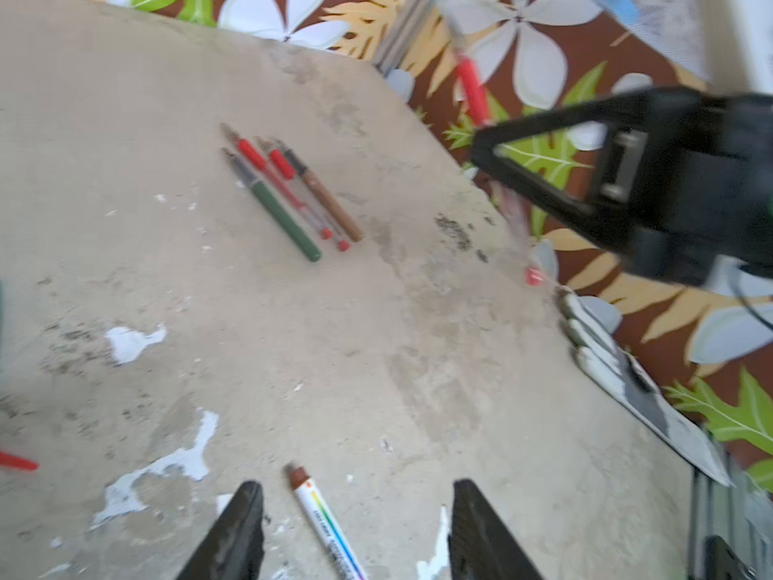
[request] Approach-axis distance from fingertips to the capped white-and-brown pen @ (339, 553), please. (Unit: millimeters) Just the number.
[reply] 71
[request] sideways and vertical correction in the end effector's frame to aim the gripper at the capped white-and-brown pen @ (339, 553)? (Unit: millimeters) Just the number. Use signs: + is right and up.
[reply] -10, -136
